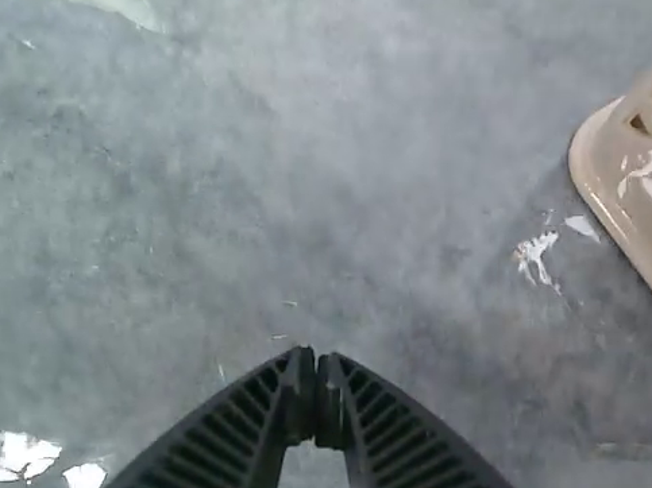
Question: Camera-to-spot at pixel (521,305) range, in cm? A rough figure will do. Say it as you would aloud.
Answer: eighteen centimetres

Question: Of the spot at pixel (218,194) and the spot at pixel (177,487), which lies nearer to the camera?
Answer: the spot at pixel (177,487)

Question: Report the depth value at the spot at pixel (72,368). Report lengths in cm. A rough figure will do. Say it as you would aloud.
Answer: eighteen centimetres

Question: Is the spot at pixel (362,330) nearer than 10 centimetres to the camera or not? True or false?
Answer: false

Question: Can you tell how far the spot at pixel (204,329) is from the camera, in cm? A rough figure will do. Say it as you would aloud.
Answer: eighteen centimetres

Question: Say the depth of the spot at pixel (632,359). Report lengths in cm. A rough figure will do. Say it as you would aloud.
Answer: seventeen centimetres

